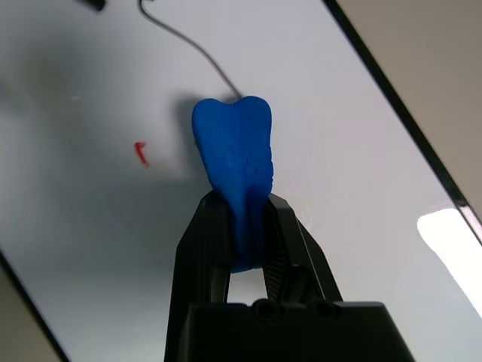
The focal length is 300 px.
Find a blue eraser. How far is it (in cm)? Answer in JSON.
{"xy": [231, 132], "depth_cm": 12.3}
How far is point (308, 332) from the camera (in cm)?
6.1
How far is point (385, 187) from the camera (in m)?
0.172
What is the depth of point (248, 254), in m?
0.113
